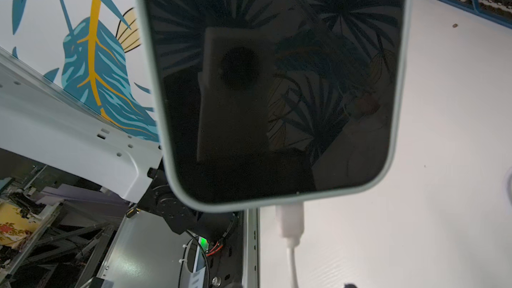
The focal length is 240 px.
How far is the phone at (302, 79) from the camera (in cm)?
7.0
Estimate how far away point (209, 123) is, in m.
0.07
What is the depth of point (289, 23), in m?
0.07
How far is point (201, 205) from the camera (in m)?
0.08
